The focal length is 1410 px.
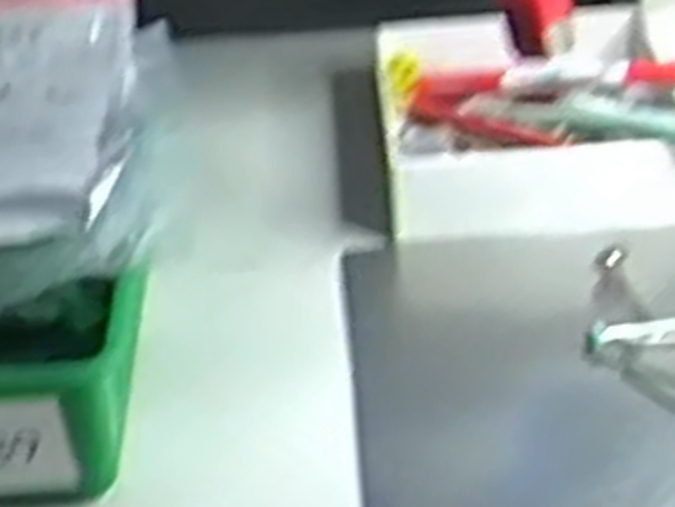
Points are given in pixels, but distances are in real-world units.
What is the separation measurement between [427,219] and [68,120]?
0.16 metres

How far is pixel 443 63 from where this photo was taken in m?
0.68

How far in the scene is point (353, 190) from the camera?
600mm

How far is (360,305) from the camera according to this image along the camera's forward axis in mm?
569

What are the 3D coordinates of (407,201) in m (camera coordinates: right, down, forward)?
(0.029, -0.022, 0.594)

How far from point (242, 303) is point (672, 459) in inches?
7.35

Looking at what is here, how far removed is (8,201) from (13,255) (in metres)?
0.02

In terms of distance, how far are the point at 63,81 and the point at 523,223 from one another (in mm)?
200

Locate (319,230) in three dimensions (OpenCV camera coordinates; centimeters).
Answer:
(-0.8, -1.0, 61.5)

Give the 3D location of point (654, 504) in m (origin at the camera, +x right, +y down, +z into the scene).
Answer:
(0.106, 0.083, 0.466)

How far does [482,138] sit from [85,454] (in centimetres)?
25.9

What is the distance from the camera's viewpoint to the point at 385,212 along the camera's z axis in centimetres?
59.5

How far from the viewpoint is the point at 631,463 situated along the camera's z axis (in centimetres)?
48.2

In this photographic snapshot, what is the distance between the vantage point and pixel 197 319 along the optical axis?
56.8cm

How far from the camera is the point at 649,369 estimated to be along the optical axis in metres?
0.52

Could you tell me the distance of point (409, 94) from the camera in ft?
2.26

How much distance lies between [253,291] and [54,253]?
0.11 metres

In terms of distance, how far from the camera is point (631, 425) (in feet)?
1.62
